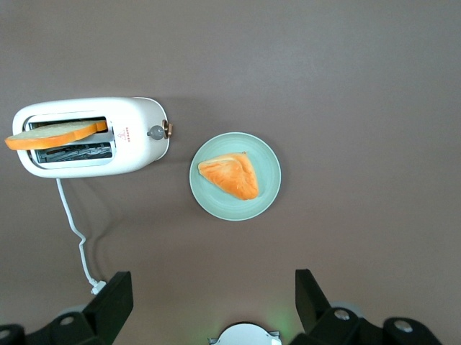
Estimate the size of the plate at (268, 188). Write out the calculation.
Physical span ≈ 20.1 cm
Edge pixels: (189, 176), (281, 176)
Apparent span = 281 - 189 = 92 px
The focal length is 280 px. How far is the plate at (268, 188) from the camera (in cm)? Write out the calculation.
Distance = focal length * physical span / apparent span = 280 * 20.1 / 92 = 61.2 cm
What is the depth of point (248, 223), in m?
0.652
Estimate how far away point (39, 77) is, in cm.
58.5
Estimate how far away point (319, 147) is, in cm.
61.3
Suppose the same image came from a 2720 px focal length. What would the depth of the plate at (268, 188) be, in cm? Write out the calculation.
Distance = focal length * physical span / apparent span = 2720 * 20.1 / 92 = 594.3 cm
